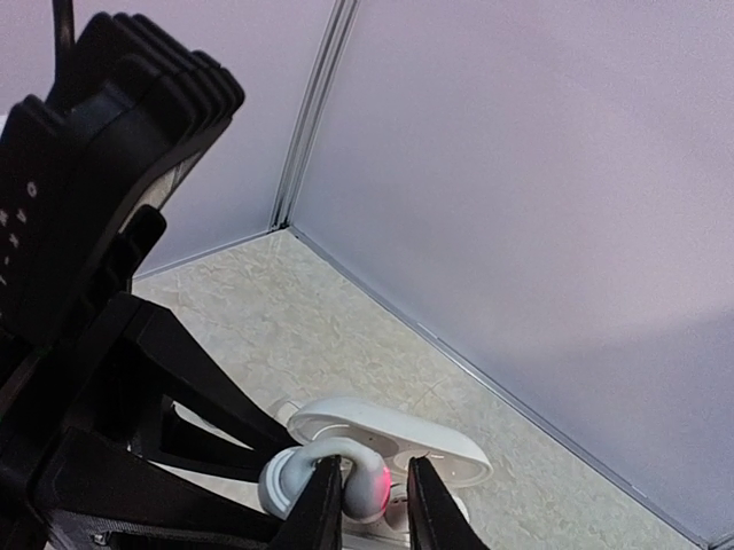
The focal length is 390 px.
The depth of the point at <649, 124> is 39cm.
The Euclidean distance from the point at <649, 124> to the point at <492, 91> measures 23cm.
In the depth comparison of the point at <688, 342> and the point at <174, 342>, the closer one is the point at <174, 342>.
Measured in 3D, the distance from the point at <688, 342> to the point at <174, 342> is 62cm.
